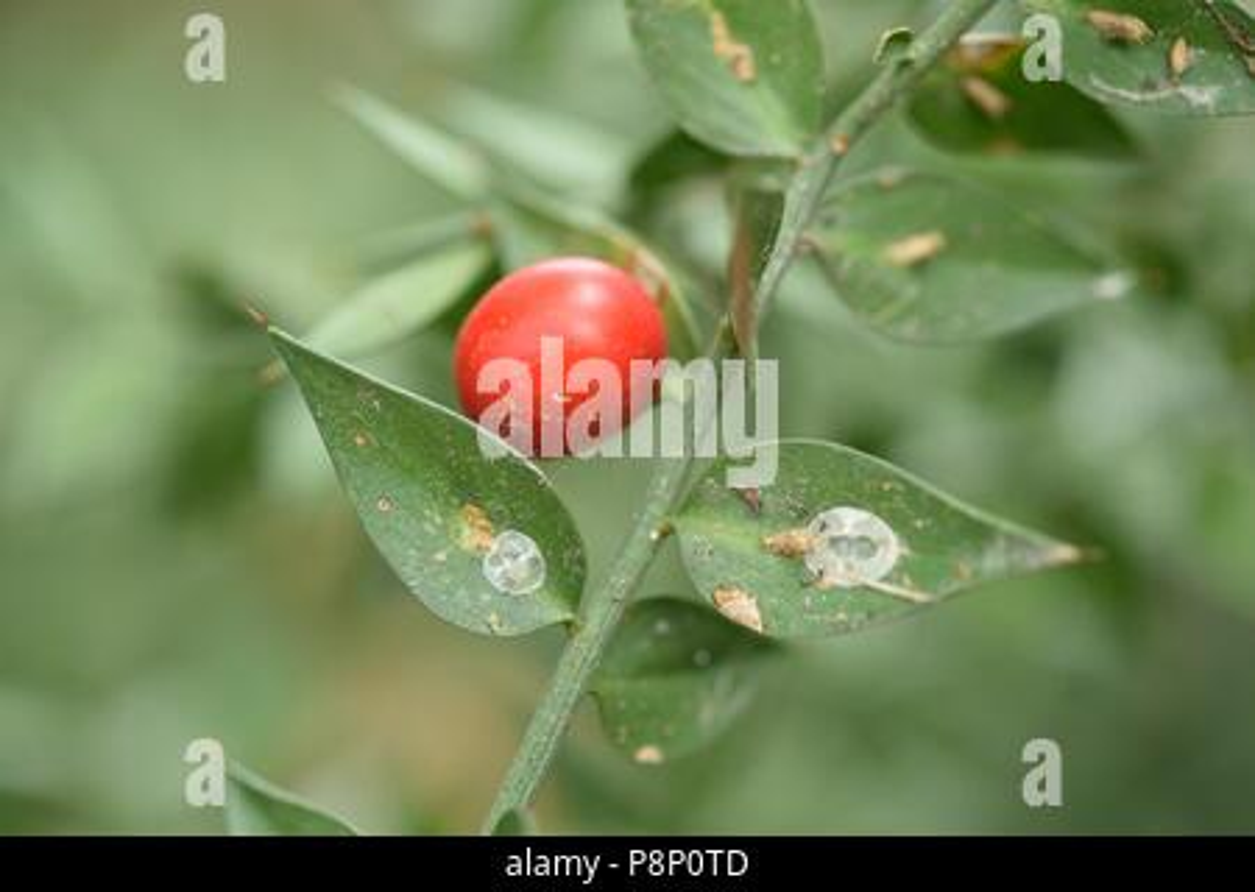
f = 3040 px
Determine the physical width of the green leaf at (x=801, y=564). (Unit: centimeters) 1.0 cm
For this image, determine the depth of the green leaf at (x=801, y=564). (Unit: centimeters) 16.2 cm
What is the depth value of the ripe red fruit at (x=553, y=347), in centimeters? 16.9 cm
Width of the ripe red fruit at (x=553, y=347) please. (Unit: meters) 0.012 m
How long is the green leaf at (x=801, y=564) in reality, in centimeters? 2.1 cm
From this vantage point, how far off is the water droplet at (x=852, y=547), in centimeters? 16.0 cm
